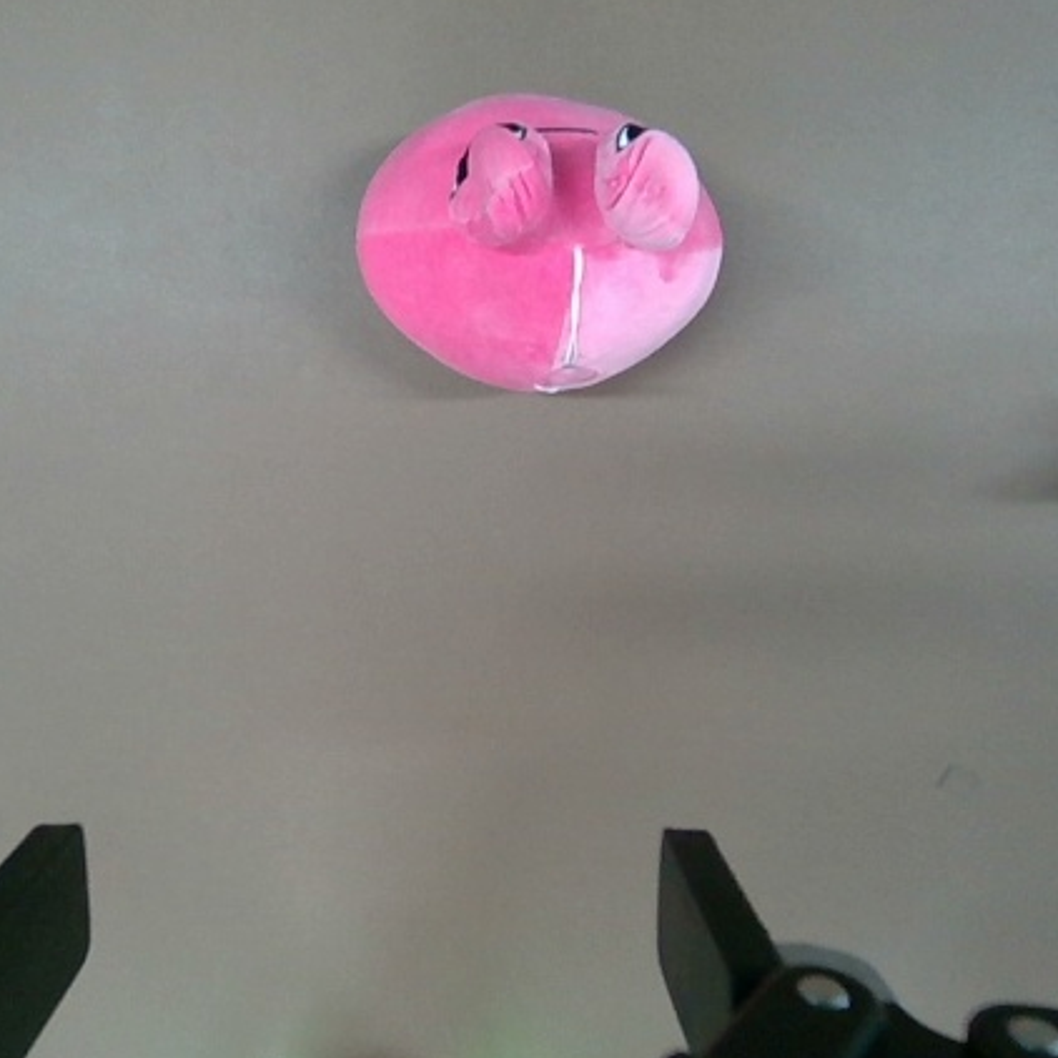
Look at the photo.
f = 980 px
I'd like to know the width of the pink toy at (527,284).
My estimate is 18.5 centimeters.
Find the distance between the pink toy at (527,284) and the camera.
About 46.2 centimeters from the camera.
